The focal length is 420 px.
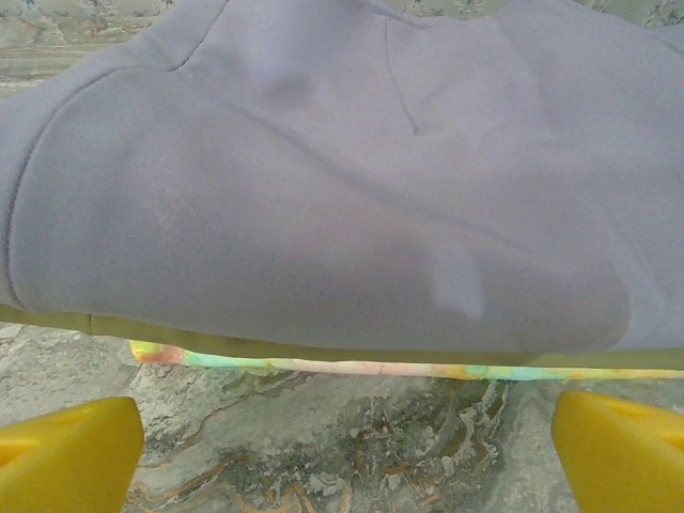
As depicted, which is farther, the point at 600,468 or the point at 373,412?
the point at 373,412

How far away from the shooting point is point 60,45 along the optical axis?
330 millimetres

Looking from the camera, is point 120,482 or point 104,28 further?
point 104,28

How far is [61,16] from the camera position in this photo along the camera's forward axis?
365 mm

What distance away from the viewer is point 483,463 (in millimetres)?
145

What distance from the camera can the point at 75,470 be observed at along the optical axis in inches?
2.88

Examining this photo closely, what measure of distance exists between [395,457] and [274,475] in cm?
4.2

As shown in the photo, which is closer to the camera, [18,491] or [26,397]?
[18,491]

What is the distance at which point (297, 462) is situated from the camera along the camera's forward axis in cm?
14.3

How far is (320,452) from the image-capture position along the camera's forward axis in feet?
0.478

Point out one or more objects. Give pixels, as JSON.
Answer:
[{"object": "pastel print skirt", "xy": [375, 367]}]

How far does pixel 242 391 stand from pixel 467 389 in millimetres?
87

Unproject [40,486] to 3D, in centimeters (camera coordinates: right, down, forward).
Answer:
(-4.8, 3.6, 6.5)

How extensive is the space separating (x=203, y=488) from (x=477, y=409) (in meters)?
0.101

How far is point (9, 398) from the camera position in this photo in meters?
0.152

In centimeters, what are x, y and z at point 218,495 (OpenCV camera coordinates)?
(-4.1, 7.8, 13.6)

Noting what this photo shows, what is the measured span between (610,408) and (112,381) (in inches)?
6.36

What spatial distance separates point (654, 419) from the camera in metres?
0.075
